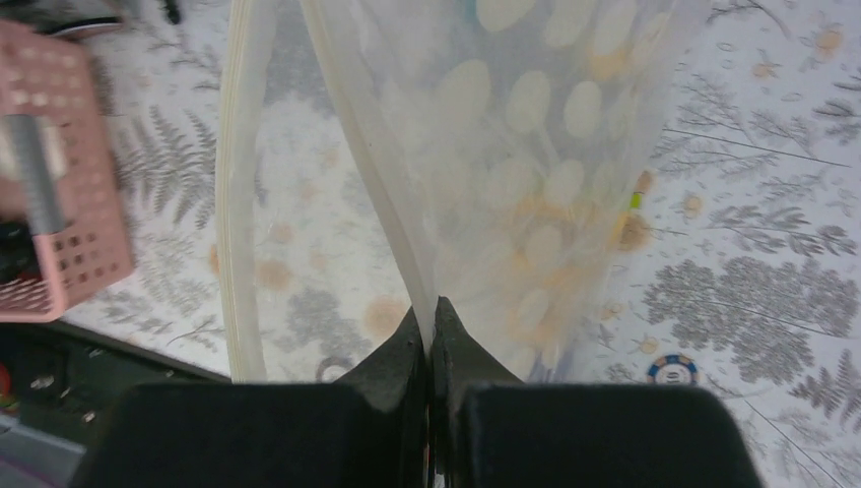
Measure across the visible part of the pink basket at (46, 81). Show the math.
True size ≈ 20.3 cm
Edge pixels: (66, 42), (66, 309)
Size in the image = 309 - 42 = 267 px
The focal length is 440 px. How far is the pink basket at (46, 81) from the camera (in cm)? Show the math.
Depth = focal length · true size / size in the image = 440 · 20.3 / 267 = 33.5 cm
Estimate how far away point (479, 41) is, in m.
0.305
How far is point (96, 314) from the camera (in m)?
0.413
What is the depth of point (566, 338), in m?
0.363
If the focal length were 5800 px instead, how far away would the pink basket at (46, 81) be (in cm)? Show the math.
Depth = focal length · true size / size in the image = 5800 · 20.3 / 267 = 441.0 cm
